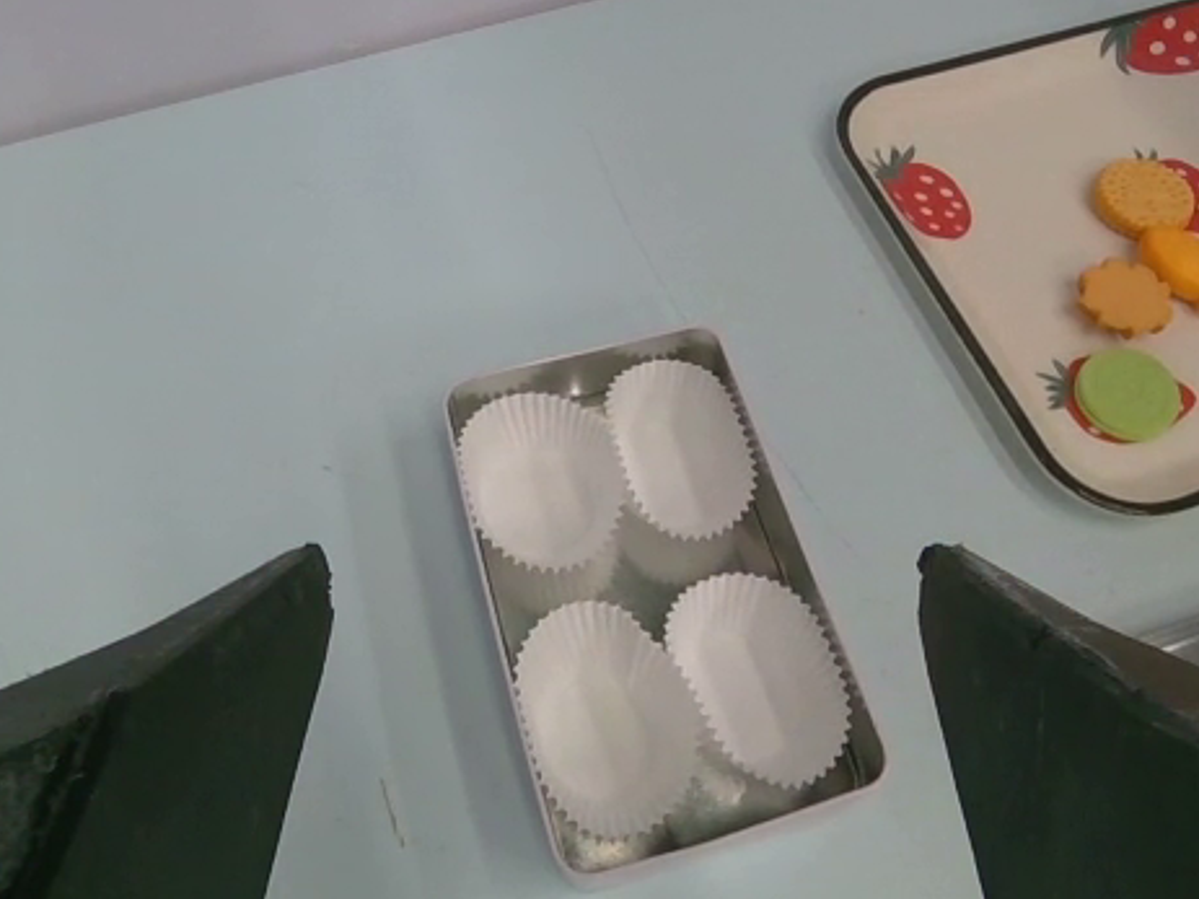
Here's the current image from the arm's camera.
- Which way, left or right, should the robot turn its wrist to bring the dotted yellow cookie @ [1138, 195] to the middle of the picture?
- Right
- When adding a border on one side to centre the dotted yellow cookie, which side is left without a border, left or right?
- Left
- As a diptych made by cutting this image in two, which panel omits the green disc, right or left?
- Left
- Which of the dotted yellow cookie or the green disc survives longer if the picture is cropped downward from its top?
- The green disc
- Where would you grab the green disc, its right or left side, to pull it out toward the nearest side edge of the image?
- Right
